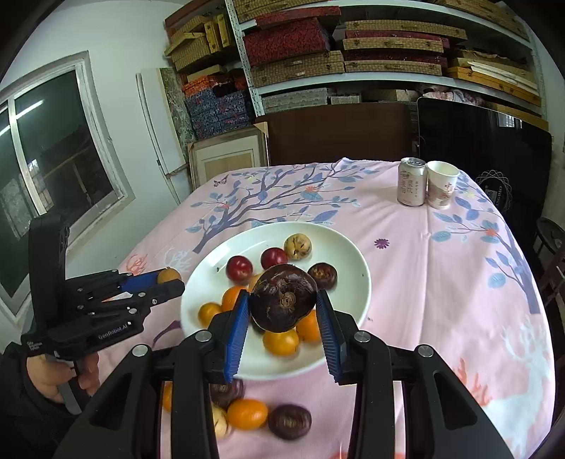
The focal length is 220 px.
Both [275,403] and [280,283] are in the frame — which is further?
[275,403]

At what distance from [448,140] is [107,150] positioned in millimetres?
1954

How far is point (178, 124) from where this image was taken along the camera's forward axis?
4.384ft

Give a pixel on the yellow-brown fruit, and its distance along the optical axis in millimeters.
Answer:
[167,274], 211 millimeters

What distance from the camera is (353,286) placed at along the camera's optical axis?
0.858 feet

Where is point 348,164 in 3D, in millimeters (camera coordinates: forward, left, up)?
(607, -193, 229)

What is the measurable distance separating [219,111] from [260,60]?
552mm

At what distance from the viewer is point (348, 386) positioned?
0.18 meters

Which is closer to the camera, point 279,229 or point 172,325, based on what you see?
point 172,325

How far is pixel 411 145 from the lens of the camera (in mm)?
934

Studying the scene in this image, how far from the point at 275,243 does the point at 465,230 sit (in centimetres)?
35.2

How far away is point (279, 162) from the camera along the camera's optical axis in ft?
4.20

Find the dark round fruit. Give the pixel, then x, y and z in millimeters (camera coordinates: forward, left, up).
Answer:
(284, 298), at (114, 0, -31)

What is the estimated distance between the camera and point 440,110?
699 millimetres

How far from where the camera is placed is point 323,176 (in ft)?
1.86

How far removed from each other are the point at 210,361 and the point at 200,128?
1.76m

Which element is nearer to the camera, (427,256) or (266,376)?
(266,376)

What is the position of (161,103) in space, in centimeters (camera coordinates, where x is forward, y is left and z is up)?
(114.0, 87.6, 98.2)

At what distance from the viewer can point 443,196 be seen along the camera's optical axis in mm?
343

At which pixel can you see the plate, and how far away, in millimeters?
(346, 268), 287 millimeters
